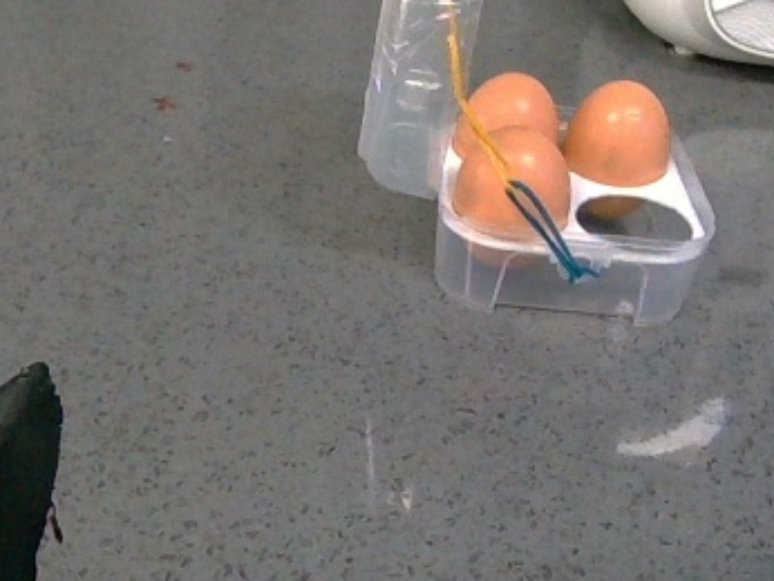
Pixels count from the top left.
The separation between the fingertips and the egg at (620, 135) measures 27 centimeters.
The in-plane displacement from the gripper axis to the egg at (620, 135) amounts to 10 centimeters right and 8 centimeters down.
